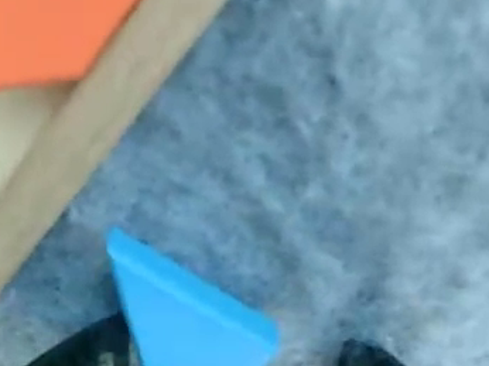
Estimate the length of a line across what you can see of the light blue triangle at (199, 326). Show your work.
Real size: about 2.1 cm
Endpoints: (137, 346), (253, 309)
Size in pixels = sqrt((253 - 137)^2 + (346 - 309)^2) = 122 px
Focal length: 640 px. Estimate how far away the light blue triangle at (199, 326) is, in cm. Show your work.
Distance from the camera = focal length * real size / size in pixels = 640 * 2.1 / 122 = 11.0 cm
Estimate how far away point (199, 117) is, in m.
0.10
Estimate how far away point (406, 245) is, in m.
0.11
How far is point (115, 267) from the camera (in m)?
0.10
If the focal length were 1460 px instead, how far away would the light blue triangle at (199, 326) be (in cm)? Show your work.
Distance from the camera = focal length * real size / size in pixels = 1460 * 2.1 / 122 = 25.1 cm
